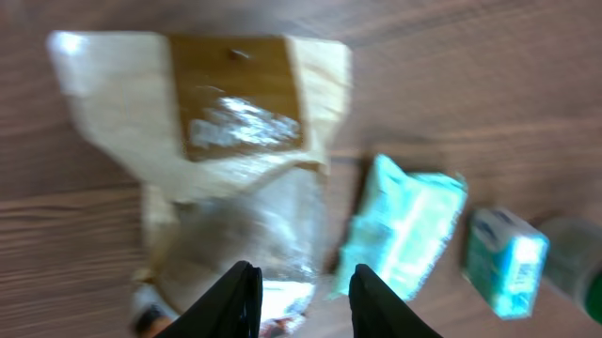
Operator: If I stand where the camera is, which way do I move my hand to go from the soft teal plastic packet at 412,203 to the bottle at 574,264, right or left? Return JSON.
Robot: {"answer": "right"}
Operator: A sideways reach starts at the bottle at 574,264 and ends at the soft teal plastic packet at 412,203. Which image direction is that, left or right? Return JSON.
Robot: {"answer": "left"}
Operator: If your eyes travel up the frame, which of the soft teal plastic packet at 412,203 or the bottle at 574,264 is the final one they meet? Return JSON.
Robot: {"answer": "the soft teal plastic packet"}
